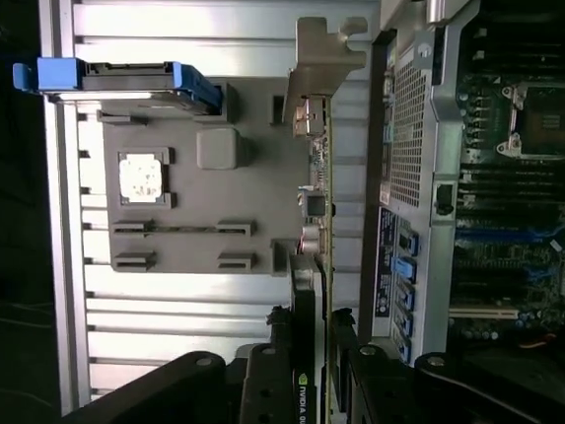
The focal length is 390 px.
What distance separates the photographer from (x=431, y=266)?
0.254 meters

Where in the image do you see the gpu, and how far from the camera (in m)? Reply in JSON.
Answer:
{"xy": [307, 311], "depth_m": 0.143}

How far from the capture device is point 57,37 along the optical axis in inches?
16.18

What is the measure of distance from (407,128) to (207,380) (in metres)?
0.263

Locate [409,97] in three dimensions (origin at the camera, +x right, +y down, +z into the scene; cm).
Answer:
(10.1, -9.1, 30.3)

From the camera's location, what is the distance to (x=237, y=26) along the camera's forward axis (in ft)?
1.307

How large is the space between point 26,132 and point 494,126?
1.400 metres

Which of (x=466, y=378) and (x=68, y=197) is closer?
(x=466, y=378)

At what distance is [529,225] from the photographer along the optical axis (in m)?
0.395

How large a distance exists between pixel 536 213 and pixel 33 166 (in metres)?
1.430

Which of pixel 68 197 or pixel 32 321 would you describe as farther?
pixel 32 321

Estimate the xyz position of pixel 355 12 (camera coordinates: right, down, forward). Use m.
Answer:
(0.075, -0.204, 0.390)

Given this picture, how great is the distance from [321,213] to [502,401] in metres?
0.089

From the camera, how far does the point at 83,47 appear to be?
412 millimetres

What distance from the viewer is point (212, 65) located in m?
0.406

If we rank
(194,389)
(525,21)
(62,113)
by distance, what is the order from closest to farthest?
(194,389)
(525,21)
(62,113)

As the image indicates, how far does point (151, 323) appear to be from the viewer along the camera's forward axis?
45.2 centimetres

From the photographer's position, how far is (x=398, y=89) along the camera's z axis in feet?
1.100
